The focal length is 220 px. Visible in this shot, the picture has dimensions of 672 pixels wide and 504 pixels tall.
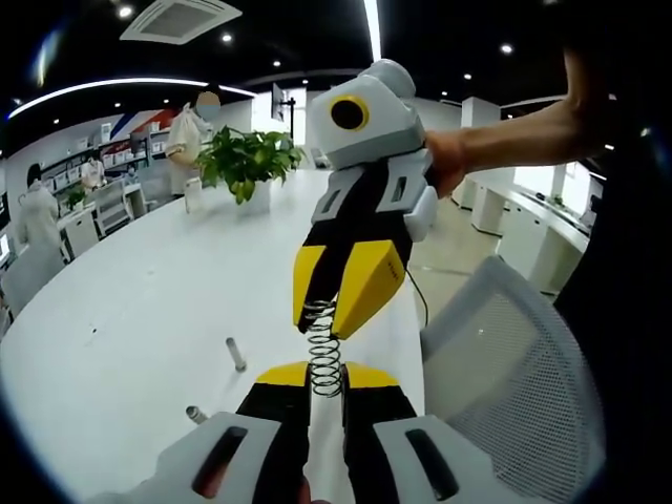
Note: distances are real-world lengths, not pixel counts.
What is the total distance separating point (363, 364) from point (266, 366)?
0.131 meters

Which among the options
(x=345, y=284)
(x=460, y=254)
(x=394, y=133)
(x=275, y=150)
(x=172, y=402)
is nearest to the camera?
(x=345, y=284)

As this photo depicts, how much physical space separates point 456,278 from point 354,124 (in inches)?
83.84

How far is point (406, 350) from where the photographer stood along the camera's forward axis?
0.972 ft

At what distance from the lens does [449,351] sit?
10.83 inches

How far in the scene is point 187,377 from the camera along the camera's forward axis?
22.6 centimetres

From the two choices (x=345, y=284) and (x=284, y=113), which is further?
(x=284, y=113)

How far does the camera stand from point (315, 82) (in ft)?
14.169

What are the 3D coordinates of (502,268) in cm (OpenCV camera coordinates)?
(22.1, 0.7, 22.3)

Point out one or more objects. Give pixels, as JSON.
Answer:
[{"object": "spring", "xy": [323, 341]}]

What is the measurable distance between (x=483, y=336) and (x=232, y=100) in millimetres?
6958

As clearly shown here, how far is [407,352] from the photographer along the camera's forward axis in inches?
11.52

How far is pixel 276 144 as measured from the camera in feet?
2.102

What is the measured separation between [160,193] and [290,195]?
1.945 meters

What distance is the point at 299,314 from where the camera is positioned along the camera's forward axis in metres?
0.106

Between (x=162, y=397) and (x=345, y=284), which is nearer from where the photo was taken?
(x=345, y=284)

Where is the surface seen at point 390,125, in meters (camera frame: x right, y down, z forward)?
(0.039, -0.091, 0.123)

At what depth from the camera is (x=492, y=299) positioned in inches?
9.11
